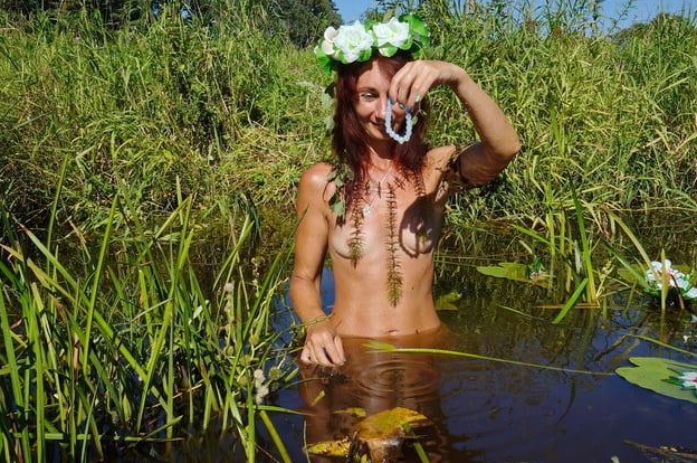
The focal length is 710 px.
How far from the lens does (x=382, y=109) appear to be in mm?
2728

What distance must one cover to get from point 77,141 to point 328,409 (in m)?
3.26

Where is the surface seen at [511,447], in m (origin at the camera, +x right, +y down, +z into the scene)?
(0.50, 0.66, 2.18)

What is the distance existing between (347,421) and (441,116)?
271 centimetres

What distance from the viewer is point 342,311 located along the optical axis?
3.01 meters

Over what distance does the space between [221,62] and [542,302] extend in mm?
3324

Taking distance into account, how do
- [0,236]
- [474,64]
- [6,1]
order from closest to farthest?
[0,236], [474,64], [6,1]

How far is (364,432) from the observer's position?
227cm

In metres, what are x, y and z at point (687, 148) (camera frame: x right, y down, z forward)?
(2.39, -0.59, 4.87)

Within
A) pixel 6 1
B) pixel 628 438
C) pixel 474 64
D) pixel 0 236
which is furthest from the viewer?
pixel 6 1

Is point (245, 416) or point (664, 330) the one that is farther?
point (664, 330)

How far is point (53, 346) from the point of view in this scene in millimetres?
1948

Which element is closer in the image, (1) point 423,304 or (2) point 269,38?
(1) point 423,304

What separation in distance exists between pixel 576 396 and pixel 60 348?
169cm

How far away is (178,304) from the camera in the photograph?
2.07 m

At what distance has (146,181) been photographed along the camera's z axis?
4.65 meters

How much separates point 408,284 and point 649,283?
1.28m

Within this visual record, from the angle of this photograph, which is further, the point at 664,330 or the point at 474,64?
the point at 474,64

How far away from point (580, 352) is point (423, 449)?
104 centimetres

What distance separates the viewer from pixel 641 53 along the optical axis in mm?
5443

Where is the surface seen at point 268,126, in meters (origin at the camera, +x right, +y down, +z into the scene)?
(-0.63, -0.84, 5.72)

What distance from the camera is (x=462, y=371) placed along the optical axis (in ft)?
9.05

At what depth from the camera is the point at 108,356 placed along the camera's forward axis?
2.15 m
